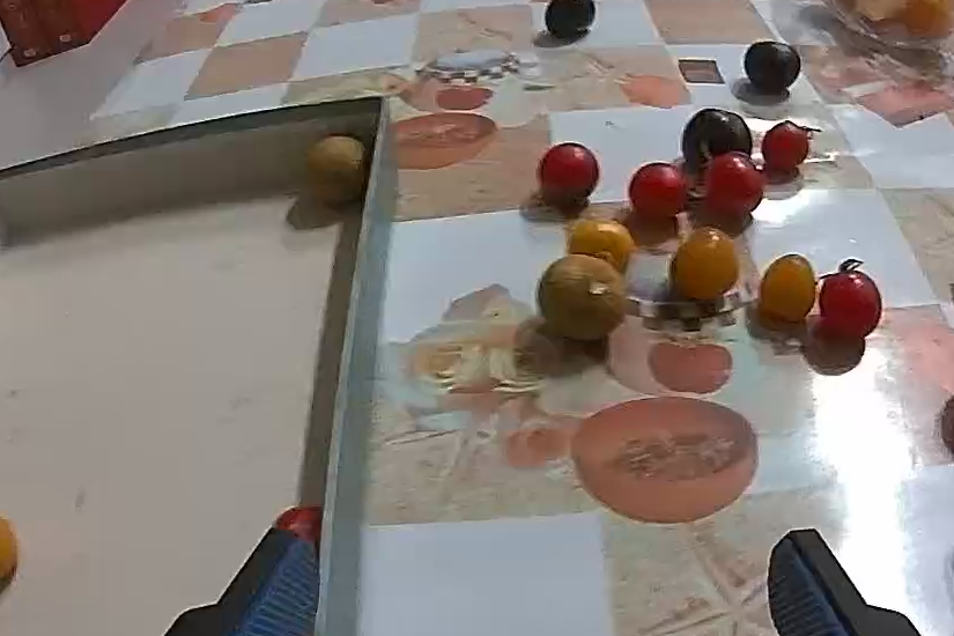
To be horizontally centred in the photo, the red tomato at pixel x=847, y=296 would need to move left.
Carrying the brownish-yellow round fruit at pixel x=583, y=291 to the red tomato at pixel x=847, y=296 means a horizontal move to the right in the frame.
